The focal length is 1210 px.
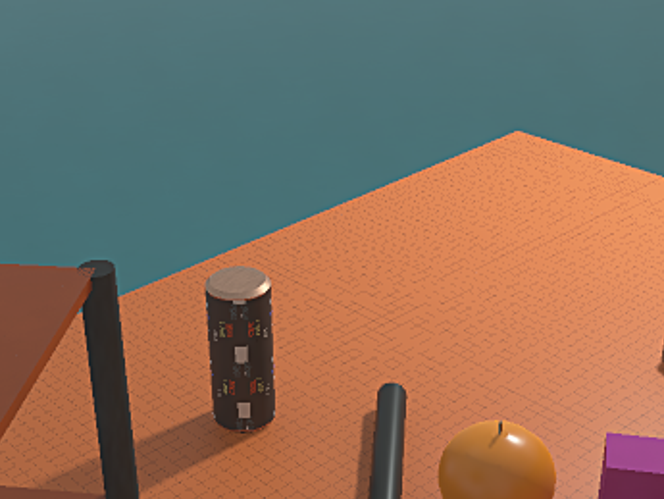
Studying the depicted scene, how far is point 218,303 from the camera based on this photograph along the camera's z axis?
94.8 centimetres

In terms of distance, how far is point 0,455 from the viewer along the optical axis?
3.198 feet

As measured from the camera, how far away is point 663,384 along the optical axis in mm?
1070

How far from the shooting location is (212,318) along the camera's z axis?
960 mm

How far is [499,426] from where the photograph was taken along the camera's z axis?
2.847ft
